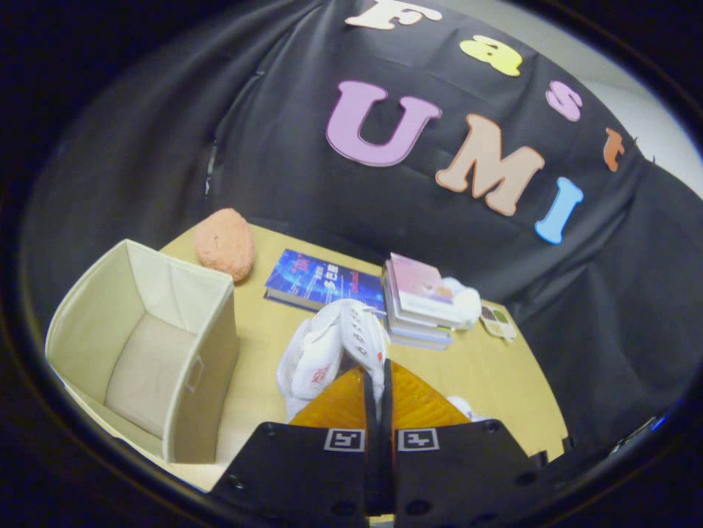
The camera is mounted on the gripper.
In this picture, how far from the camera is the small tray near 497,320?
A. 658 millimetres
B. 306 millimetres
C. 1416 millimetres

A.

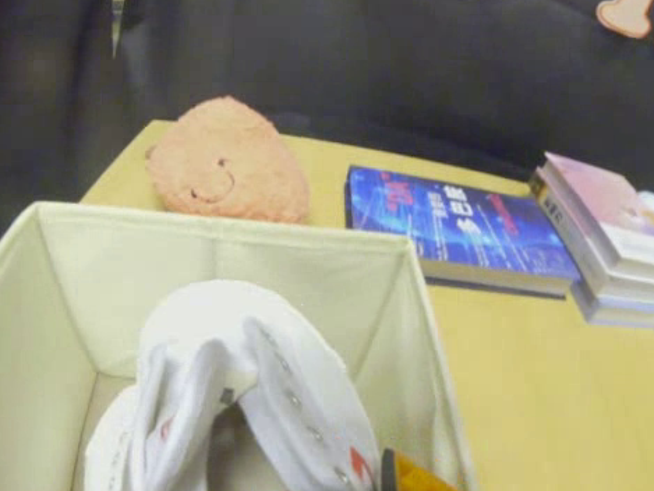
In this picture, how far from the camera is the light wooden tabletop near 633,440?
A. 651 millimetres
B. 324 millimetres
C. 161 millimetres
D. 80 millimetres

B.

